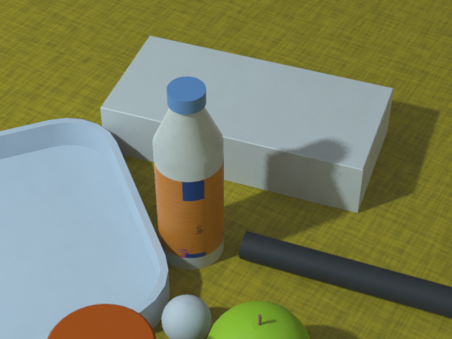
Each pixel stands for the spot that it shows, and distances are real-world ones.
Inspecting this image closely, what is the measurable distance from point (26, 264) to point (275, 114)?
262mm

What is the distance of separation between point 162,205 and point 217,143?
0.249 ft

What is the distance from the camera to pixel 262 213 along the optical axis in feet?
3.012

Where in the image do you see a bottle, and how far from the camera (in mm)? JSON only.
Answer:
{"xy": [189, 178], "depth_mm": 795}

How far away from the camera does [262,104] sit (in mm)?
943

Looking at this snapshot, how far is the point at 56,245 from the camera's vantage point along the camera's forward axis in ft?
2.908

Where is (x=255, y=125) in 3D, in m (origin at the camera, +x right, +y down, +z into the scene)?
(0.027, -0.040, 0.922)

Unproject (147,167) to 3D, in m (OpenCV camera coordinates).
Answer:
(-0.075, -0.002, 0.962)

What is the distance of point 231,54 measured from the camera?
39.30 inches

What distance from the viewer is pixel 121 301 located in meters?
0.841

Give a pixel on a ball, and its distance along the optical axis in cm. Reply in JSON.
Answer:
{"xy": [186, 318], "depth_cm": 78.7}

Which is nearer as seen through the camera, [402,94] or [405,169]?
[405,169]

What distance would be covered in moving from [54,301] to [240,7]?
455 mm

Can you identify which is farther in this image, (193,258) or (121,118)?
(121,118)

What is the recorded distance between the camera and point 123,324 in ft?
2.233

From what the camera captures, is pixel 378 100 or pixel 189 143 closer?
pixel 189 143

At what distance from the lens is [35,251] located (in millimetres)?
882

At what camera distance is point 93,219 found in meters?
0.908

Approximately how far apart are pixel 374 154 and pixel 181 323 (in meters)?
0.265
